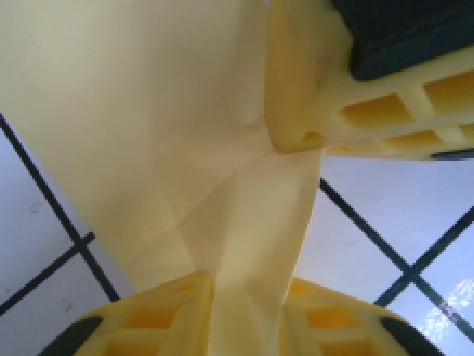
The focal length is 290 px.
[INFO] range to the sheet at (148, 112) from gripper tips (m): 0.093
